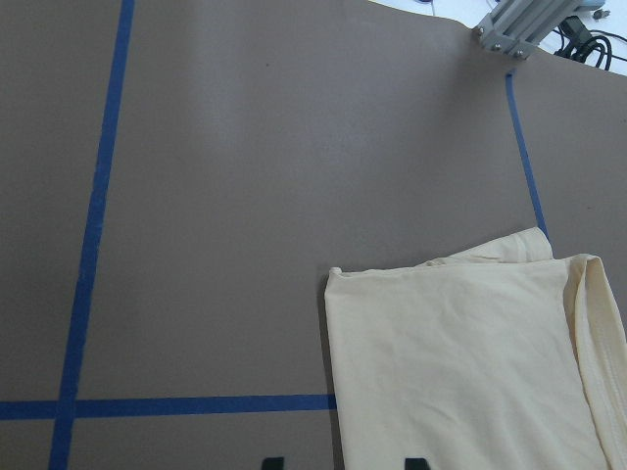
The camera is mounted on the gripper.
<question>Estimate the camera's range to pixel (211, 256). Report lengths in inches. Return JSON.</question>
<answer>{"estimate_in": 12.7}</answer>
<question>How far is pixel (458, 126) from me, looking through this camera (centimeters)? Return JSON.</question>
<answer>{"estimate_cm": 46.0}</answer>
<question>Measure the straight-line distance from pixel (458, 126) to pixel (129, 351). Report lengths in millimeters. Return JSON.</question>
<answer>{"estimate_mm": 364}</answer>
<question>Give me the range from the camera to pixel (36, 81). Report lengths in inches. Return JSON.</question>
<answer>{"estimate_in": 12.9}</answer>
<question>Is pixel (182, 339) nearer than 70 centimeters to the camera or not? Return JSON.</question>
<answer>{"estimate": true}</answer>
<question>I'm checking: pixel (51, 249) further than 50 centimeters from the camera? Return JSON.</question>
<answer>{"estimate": false}</answer>
